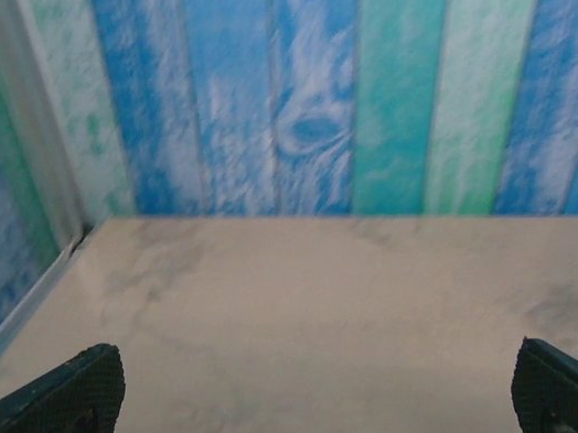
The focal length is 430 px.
What's the depth to the spot at 127,32? Answer in a sentence. Answer: The spot at 127,32 lies at roughly 482 millimetres from the camera.
Give me the depth of the spot at 459,140. Answer in a sentence. Answer: The estimated depth of the spot at 459,140 from the camera is 519 millimetres.
Check which of the spot at 197,401 and the spot at 354,208 is farther from the camera. Answer in a sentence. Answer: Of the spot at 197,401 and the spot at 354,208, the camera is farther from the spot at 354,208.
Which is closest to the camera between the spot at 398,132 and the spot at 518,311? Answer in a sentence. Answer: Between the spot at 518,311 and the spot at 398,132, the nearer to the camera turns out to be the spot at 518,311.
